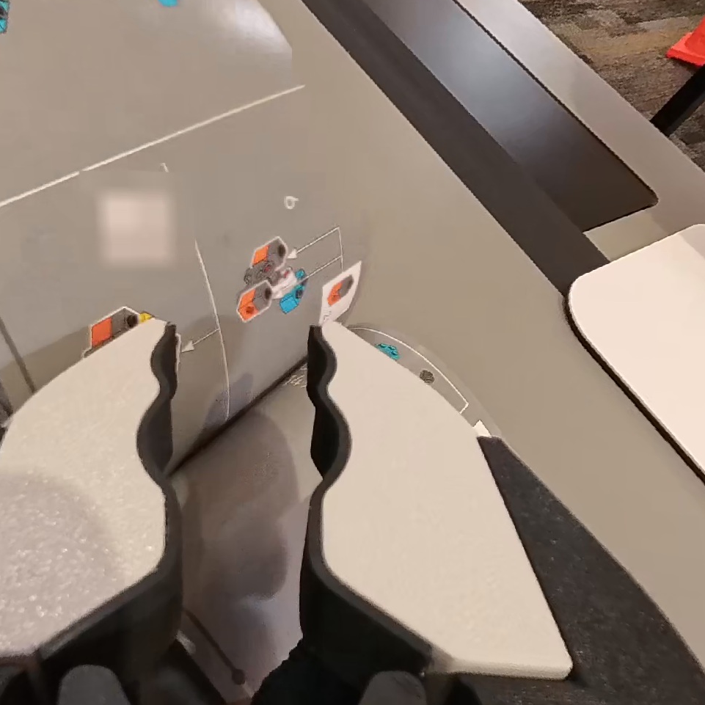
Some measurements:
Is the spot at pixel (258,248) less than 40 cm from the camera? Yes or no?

Yes

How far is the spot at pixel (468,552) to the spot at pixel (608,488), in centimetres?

19.5 cm

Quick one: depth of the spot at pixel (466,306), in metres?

0.279 m

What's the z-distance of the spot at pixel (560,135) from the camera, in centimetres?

39.3 cm

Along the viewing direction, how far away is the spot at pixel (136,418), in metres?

0.091 m

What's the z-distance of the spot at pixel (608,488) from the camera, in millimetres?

253 mm

